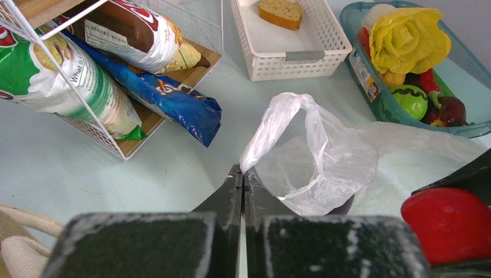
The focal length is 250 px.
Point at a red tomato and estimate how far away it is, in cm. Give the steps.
Position in the image: (445, 214)
Edges: (443, 188), (452, 262)
Span in the image = √((452 − 443)² + (262 − 188)²) = 75 px
Physical span ≈ 6.4 cm
Depth = focal length × physical span ÷ span in the image = 250 × 6.4 ÷ 75 = 21.3 cm
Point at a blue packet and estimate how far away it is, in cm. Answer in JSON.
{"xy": [166, 95], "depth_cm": 36.5}
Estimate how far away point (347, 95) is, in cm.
54.1
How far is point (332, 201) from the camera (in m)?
0.209
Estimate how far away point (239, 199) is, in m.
0.097
